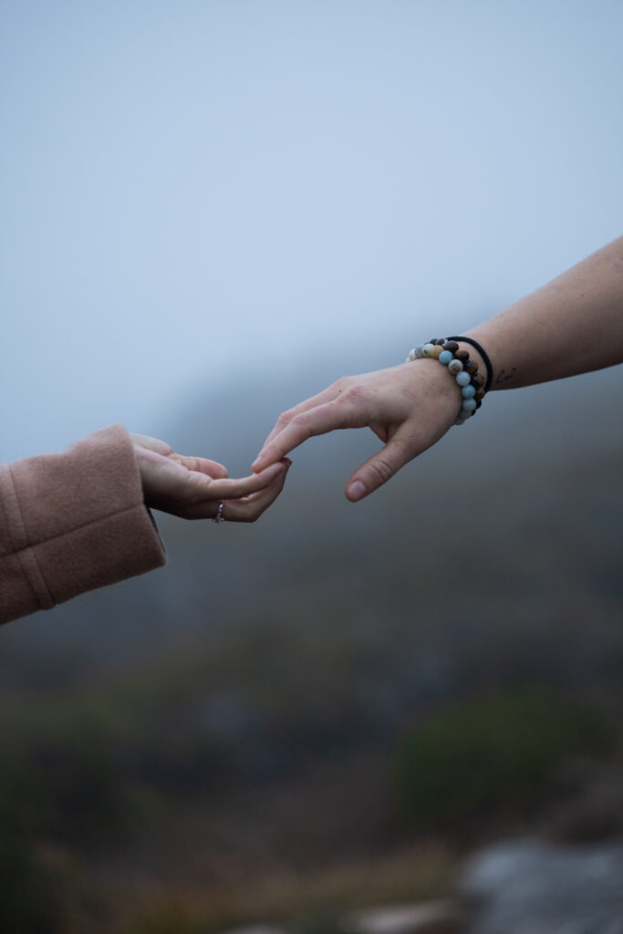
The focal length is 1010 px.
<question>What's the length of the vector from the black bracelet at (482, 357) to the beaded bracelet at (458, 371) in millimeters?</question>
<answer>26 mm</answer>
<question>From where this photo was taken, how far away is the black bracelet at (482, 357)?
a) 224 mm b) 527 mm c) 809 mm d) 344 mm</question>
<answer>c</answer>
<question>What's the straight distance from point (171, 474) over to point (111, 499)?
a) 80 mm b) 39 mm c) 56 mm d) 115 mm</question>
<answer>c</answer>
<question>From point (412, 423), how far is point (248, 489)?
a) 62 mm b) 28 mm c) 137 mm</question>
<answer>c</answer>
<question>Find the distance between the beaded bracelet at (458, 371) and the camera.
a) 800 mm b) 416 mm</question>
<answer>a</answer>
